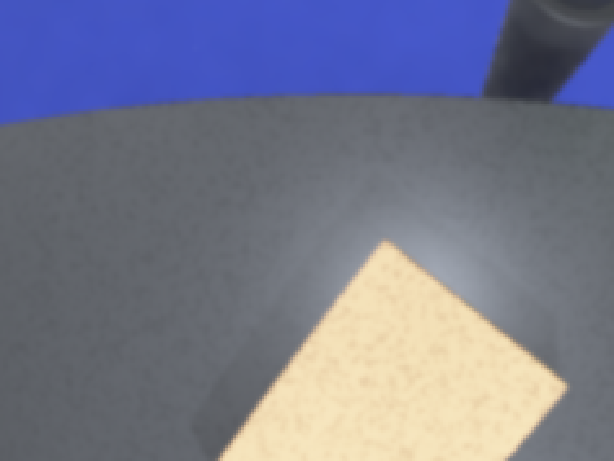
**Question:** How far away does the box seen at (382, 423) sit from the point where this was shot?
[1] 13.8 inches
[2] 4.4 inches
[3] 7.7 inches
[4] 2.5 inches
**Answer:** 1

**Question:** please estimate depth for pixel (169, 366)
[1] 33.6 inches
[2] 4.0 inches
[3] 16.5 inches
[4] 8.1 inches
**Answer:** 3

**Question:** What's the spatial distance between the box seen at (382, 423) and pixel (503, 402)?
[1] 2.0 inches
[2] 3.4 inches
**Answer:** 2

**Question:** Give me the range from the camera to pixel (503, 402).
[1] 22.0 inches
[2] 13.0 inches
**Answer:** 2

**Question:** How far is pixel (501, 177) from me, looking through this camera?
[1] 14.3 inches
[2] 46.3 inches
[3] 25.8 inches
[4] 83.2 inches
**Answer:** 1

**Question:** What's the depth of pixel (309, 120) in this frame?
[1] 26.9 inches
[2] 15.7 inches
**Answer:** 2

**Question:** Now find how far pixel (89, 343) is from pixel (501, 177).
[1] 14.2 inches
[2] 20.0 inches
[3] 28.0 inches
**Answer:** 1

**Question:** Quick one: depth of pixel (356, 81)?
[1] 29.5 inches
[2] 16.6 inches
[3] 52.5 inches
**Answer:** 3

